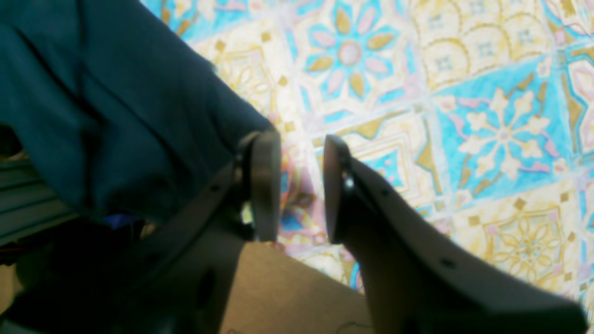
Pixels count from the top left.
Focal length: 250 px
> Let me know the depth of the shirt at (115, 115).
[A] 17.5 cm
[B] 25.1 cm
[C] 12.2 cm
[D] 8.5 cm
A
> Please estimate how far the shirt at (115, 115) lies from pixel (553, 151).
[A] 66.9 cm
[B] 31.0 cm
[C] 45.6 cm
B
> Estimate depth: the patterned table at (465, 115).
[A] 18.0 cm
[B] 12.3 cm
A
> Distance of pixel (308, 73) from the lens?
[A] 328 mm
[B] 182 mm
B
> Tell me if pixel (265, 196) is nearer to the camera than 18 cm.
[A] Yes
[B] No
A
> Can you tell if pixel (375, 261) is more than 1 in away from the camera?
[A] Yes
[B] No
A
